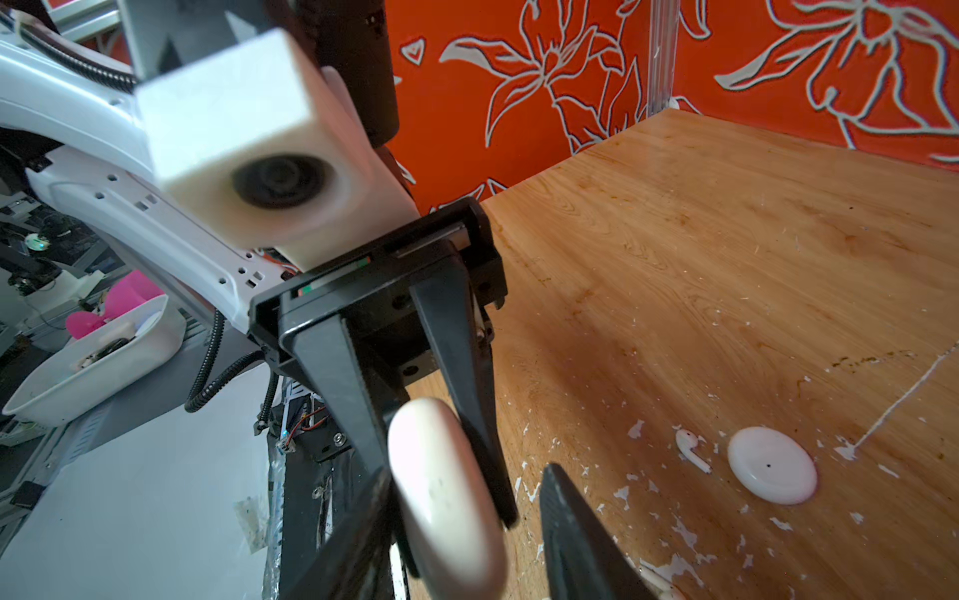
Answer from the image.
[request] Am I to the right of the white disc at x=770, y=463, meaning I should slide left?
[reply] Nope.
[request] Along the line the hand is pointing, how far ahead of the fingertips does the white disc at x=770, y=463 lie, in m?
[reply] 0.098
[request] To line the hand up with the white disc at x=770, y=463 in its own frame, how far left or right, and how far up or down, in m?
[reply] right by 0.220 and down by 0.125
